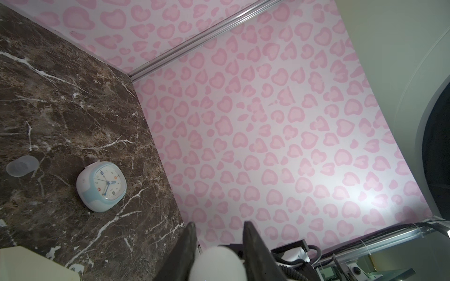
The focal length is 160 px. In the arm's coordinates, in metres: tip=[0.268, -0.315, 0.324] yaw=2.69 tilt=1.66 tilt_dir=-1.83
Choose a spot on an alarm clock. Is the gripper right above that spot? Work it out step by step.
Alarm clock: pixel (101, 186)
Spot straight below the gripper: left of the image
Error right in the image ≈ -0.009 m (as if seen from straight overhead; perspective puts the point's pixel right of the landing spot)
Error up in the image ≈ 0.239 m
Image right, in the arm's axes = (cos(yaw), sin(yaw)) = (cos(2.69), sin(2.69)) = (-0.900, 0.436)
Image up, in the arm's axes = (-sin(yaw), cos(yaw)) = (-0.436, -0.900)
Move = error right * image right + error up * image up = -0.009 * (-0.900, 0.436) + 0.239 * (-0.436, -0.900) = (-0.096, -0.219) m
Target = tip + move = (0.268, -0.315) + (-0.096, -0.219) = (0.172, -0.534) m
Length of the move = sqrt((-0.096)^2 + (-0.219)^2) = 0.239 m
Lined up (within 0.02 m)? 0.239 >= 0.02, so no
